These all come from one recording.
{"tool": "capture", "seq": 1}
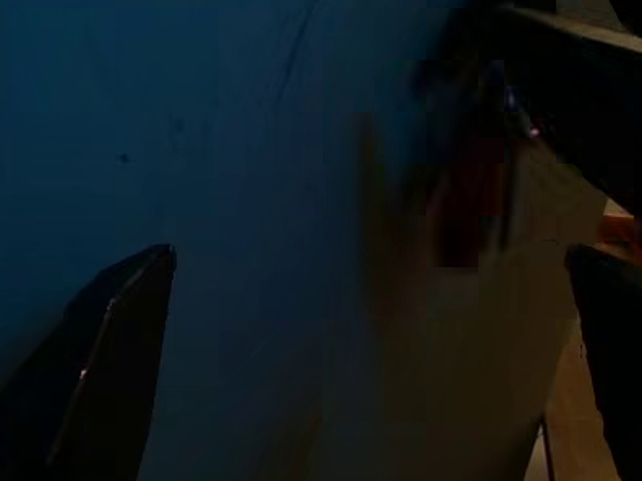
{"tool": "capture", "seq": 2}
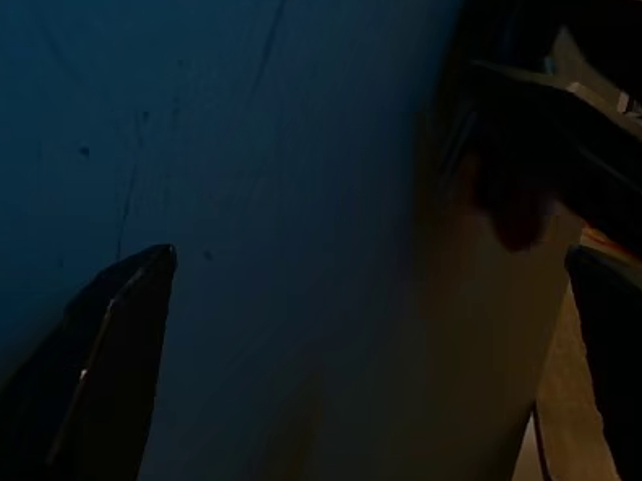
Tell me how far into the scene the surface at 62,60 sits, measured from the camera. Approximately 9.8 centimeters.
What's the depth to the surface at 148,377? Approximately 9.5 centimeters.
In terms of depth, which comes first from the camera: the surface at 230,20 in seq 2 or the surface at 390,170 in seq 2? The surface at 230,20 in seq 2.
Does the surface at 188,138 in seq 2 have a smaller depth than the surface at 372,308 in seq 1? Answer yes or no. Yes.
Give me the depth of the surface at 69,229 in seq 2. Approximately 10.9 centimeters.
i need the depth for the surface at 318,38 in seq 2 Approximately 14.9 centimeters.
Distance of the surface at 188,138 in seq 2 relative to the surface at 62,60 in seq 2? Approximately 3.2 centimeters.
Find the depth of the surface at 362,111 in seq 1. Approximately 17.5 centimeters.
